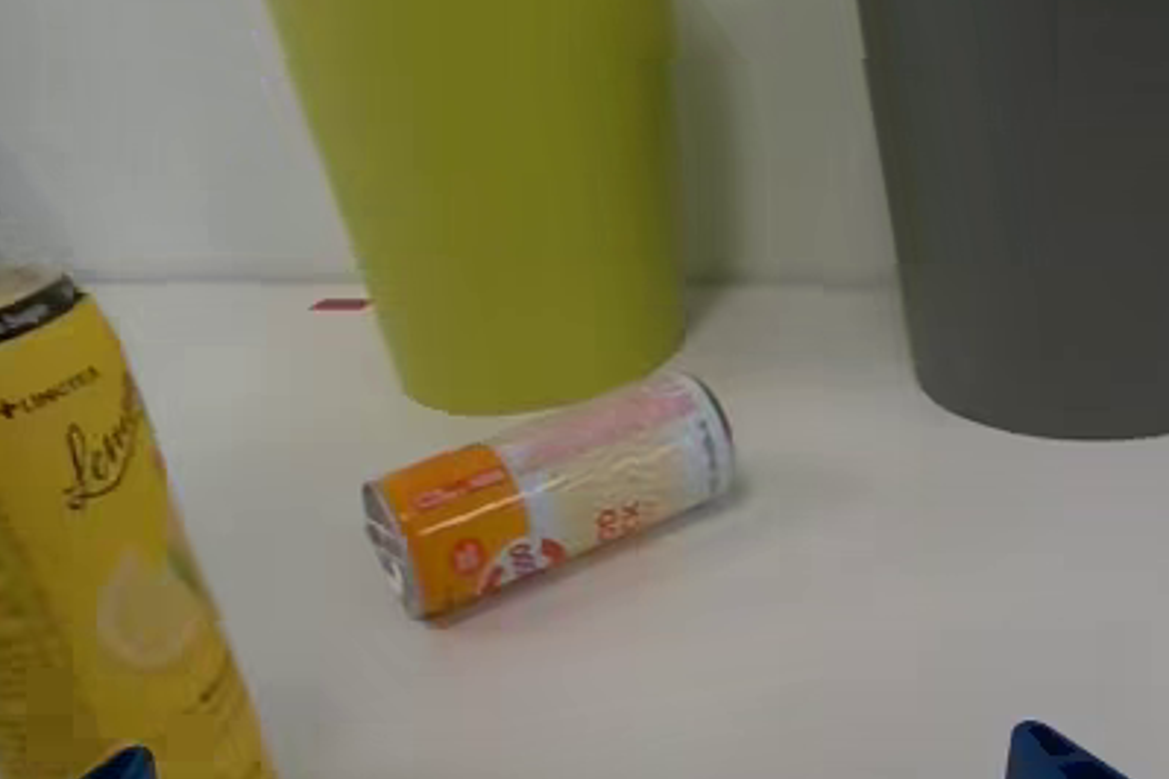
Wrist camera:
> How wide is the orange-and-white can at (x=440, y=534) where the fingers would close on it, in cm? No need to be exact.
5 cm.
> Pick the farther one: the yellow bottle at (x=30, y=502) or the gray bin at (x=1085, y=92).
The gray bin.
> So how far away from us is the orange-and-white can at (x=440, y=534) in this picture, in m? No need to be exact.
0.39 m.
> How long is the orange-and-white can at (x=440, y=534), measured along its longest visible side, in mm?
135 mm.
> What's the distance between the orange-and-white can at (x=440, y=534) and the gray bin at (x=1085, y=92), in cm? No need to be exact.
27 cm.
